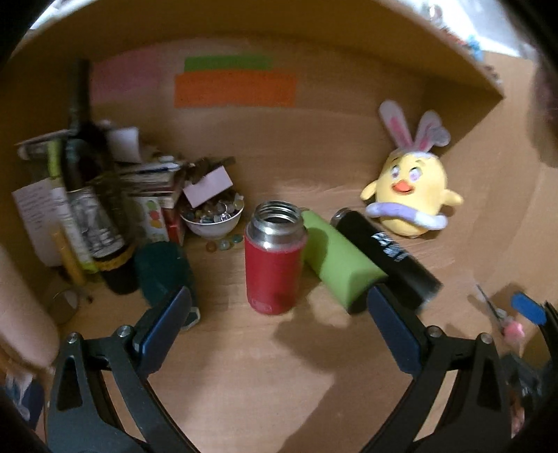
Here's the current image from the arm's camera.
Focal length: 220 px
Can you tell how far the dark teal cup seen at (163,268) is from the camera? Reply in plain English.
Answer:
The depth is 21 cm.
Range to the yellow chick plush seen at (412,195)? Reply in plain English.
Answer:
Maybe 34 cm.
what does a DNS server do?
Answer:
It translates domain names into IP addresses.
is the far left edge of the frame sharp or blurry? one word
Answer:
Blurry
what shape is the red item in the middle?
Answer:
Roughly cylindrical
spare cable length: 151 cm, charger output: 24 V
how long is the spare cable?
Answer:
The spare cable is 151 cm long.
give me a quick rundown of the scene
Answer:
A wooden surface with a wooden back panel holds several colored cups, some standing and some lying down. A dark bottle and a pile of books and papers are on the left, with a small bowl of odds and ends nearby. A yellow plush with bunny ears sits at the back right, and black gripper fingers show at the bottom.
